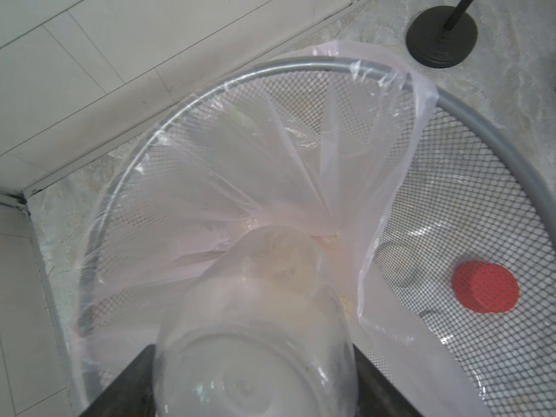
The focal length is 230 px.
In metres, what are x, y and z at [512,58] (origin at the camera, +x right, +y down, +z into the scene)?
(0.415, -0.251, 0.486)

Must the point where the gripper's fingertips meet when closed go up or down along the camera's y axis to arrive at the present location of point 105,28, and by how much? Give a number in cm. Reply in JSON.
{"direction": "up", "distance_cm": 30.7}

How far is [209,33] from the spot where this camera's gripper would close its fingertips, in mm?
497

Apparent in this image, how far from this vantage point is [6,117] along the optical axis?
13.50 inches

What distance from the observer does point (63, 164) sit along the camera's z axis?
444 mm

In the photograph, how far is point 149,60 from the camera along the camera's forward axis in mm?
406

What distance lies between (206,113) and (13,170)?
20.90 inches

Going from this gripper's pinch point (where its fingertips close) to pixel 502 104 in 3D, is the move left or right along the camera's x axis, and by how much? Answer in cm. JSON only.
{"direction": "right", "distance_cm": 39.9}

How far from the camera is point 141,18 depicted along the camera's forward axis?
346 millimetres

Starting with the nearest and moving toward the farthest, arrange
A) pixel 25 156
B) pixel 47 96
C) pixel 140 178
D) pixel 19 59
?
pixel 140 178 < pixel 19 59 < pixel 47 96 < pixel 25 156

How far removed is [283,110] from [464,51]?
49.8 cm

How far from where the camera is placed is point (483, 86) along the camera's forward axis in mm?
474

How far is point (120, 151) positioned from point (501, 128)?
2.304 ft

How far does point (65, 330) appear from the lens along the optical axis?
365 millimetres

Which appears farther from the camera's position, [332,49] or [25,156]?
[25,156]

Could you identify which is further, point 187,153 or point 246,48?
point 246,48

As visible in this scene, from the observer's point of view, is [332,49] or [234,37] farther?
[234,37]

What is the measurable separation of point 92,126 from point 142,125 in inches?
3.62

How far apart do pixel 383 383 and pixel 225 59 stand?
0.544 m

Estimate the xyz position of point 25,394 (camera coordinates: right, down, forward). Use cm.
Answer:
(-41.6, 28.6, 32.2)

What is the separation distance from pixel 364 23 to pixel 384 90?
462 mm

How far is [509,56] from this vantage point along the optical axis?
0.486 meters

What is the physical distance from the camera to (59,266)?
1.276 feet

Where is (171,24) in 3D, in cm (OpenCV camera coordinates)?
(-17.8, -28.4, 37.6)

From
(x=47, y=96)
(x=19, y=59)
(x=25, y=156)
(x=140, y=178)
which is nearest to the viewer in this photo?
(x=140, y=178)

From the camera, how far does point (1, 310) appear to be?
1.114 feet

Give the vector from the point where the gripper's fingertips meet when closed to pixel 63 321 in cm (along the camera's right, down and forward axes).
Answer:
(-37.5, 13.6, 27.5)
